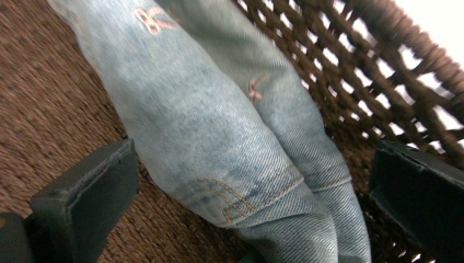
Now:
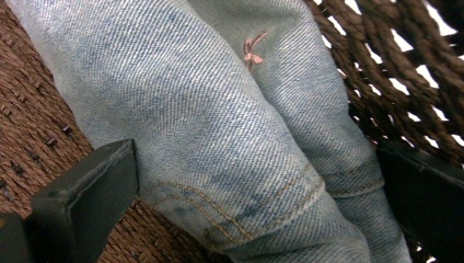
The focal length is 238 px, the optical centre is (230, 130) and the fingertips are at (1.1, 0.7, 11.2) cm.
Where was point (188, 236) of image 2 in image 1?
[205, 230]
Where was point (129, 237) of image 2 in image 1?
[157, 232]
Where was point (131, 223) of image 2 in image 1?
[159, 220]
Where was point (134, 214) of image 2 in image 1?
[161, 213]
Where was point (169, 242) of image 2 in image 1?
[188, 237]
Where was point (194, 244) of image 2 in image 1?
[208, 240]
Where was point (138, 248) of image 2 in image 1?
[163, 241]
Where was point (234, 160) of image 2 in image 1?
[244, 160]
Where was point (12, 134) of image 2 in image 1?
[73, 148]
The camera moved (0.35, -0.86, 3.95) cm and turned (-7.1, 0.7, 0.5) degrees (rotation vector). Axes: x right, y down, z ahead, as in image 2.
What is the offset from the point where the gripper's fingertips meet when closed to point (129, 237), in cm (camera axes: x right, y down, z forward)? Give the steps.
Same point in image 1: (157, 232)
Lens distortion: small
With the camera's turn undone = (157, 232) rotated by (7.1, -0.7, -0.5) degrees = (158, 200)
Parallax in y = 200 - 237 = -37 px
Pixels from centre = 200 - 130 = 70 px
Depth = (focal length × move down - pixels from centre × move ahead) / parallax = (238 × (-0.86) - 70 × 3.95) / (-37) = (-204.68 - 276.5) / (-37) = -481.18 / (-37) = 13.0 cm
Right of the camera = (x - centre x) × depth / focal length = (129 - 230) × 13.0 / 238 = -5.5 cm
Down from the camera = (y - centre y) × depth / focal length = (237 - 130) × 13.0 / 238 = 5.8 cm
Offset = (right, down, depth) - fingertips = (-5.5, 5.8, 13.0) - (1.1, 0.7, 11.2) = (-6.6, 5.1, 1.8) cm
Between the fingers? no
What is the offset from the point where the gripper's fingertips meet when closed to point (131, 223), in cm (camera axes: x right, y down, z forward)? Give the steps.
Same point in image 1: (159, 220)
Lens distortion: small
With the camera's turn undone = (159, 220) rotated by (7.1, -0.7, -0.5) degrees = (159, 188)
Parallax in y = 188 - 223 = -35 px
Pixels from centre = 188 - 130 = 58 px
Depth = (focal length × move down - pixels from centre × move ahead) / parallax = (238 × (-0.86) - 58 × 3.95) / (-35) = (-204.68 - 229.1) / (-35) = -433.78 / (-35) = 12.4 cm
Right of the camera = (x - centre x) × depth / focal length = (131 - 230) × 12.4 / 238 = -5.2 cm
Down from the camera = (y - centre y) × depth / focal length = (223 - 130) × 12.4 / 238 = 4.8 cm
Offset = (right, down, depth) - fingertips = (-5.2, 4.8, 12.4) - (1.1, 0.7, 11.2) = (-6.3, 4.1, 1.2) cm
Between the fingers? no
